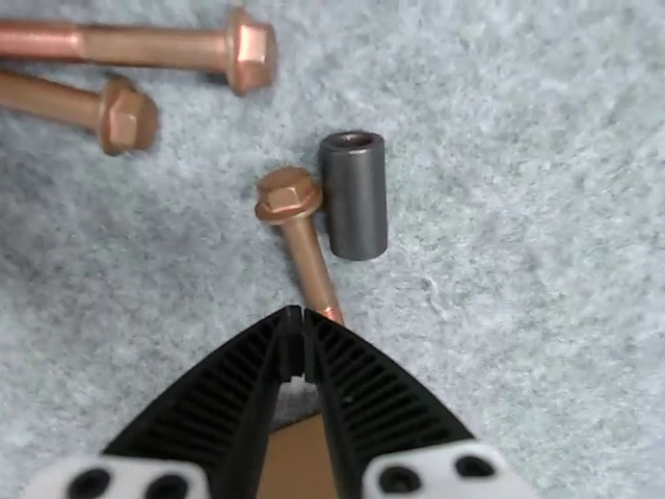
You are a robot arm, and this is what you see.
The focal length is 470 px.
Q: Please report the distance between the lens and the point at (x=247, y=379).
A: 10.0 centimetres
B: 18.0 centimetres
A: A
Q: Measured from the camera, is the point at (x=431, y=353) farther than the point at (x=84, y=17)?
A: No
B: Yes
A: B
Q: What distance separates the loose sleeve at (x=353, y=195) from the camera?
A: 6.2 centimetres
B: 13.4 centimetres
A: B
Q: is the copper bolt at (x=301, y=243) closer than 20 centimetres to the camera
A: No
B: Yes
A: B
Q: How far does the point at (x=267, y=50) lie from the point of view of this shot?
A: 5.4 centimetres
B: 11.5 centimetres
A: B
